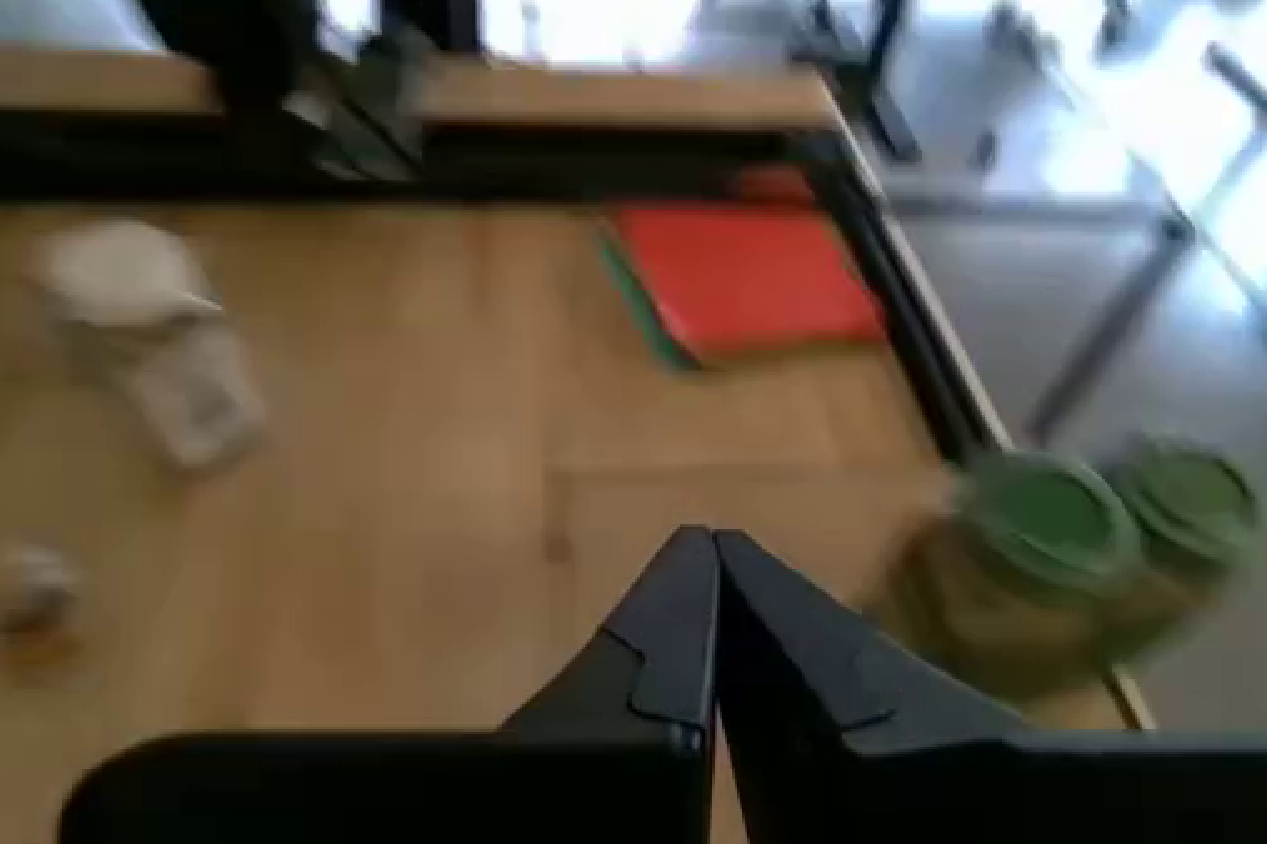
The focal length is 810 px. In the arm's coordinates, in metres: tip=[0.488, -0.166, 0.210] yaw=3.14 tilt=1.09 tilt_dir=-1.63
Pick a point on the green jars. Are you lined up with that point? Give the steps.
Green jars: at (1085, 558)
Spot straight below the gripper: below the picture
Gap right in the picture ≈ 0.109 m
Gap up in the picture ≈ 0.051 m
Picture right, in the arm's axes = (cos(yaw), sin(yaw)) = (cos(3.14), sin(3.14)) = (-1.000, 0.002)
Picture up, in the arm's axes = (-sin(yaw), cos(yaw)) = (-0.002, -1.000)
Move = gap right × picture right + gap up × picture up = 0.109 × (-1.000, 0.002) + 0.051 × (-0.002, -1.000) = (-0.109, -0.051) m
New position = tip + move = (0.488, -0.166) + (-0.109, -0.051) = (0.379, -0.217) m
Distance to move = √((-0.109)² + (-0.051)²) = 0.120 m
Lined up (within 0.02 m)? 0.120 ≥ 0.02, so no
